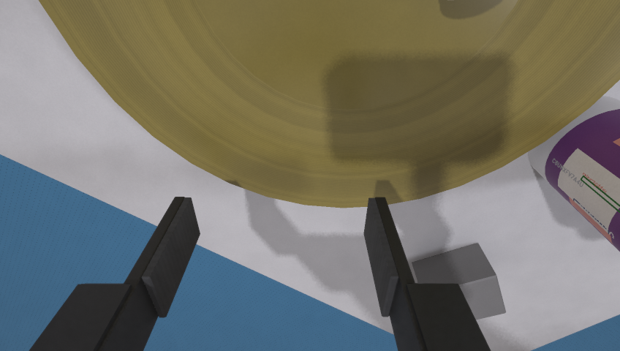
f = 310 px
The front-to-back separation from point [478, 170] back to point [238, 338] is 77.9 inches.
The camera is separated from the block located at [469, 276] by 7.4 inches.
The picture puts point [82, 224] at a depth of 59.6 inches.
Between point [202, 118] and point [51, 167], the lens is nearest to point [202, 118].
Weighing point [126, 233] against point [317, 159] for camera distance, the nearer is point [317, 159].
The vector from the block located at [469, 276] to point [202, 118] has a length of 7.0 inches.
